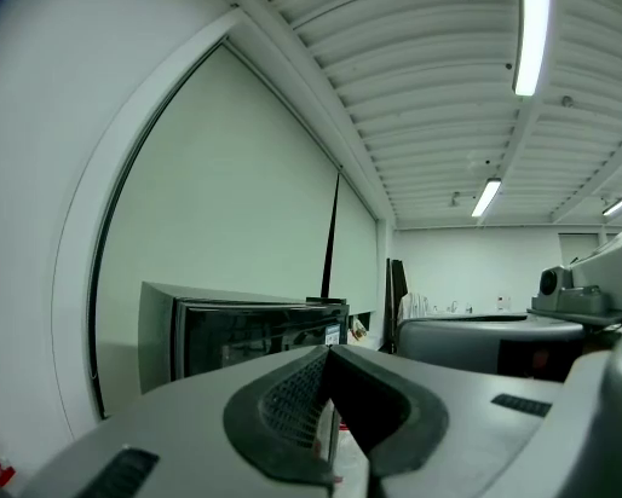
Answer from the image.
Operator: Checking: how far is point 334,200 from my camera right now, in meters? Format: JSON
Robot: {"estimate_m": 2.065}
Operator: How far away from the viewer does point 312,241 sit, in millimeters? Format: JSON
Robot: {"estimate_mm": 1703}
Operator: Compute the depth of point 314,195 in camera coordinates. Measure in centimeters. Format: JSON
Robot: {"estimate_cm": 172.7}
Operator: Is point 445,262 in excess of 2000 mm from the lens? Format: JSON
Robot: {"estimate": true}
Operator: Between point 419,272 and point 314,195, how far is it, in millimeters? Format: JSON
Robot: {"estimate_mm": 3318}
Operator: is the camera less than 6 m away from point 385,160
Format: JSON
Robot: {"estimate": true}
